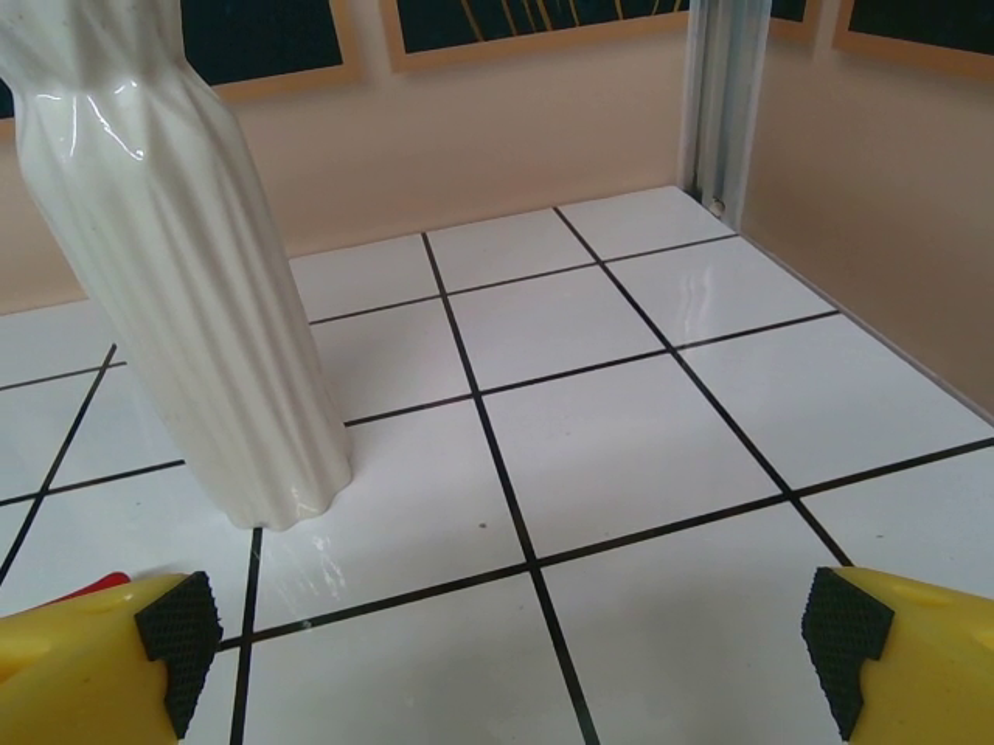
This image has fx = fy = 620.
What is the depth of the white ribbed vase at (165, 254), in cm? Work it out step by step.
True size ≈ 5.7 cm
Opposite edges: (87, 292), (268, 206)
Size in the image = sqrt((268 - 87)^2 + (292 - 206)^2) = 200 px
Distance from the camera = focal length * true size / size in the image = 620 * 5.7 / 200 = 17.7 cm
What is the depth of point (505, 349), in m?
0.323
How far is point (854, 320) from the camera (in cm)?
31.5
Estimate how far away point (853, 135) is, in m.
0.354
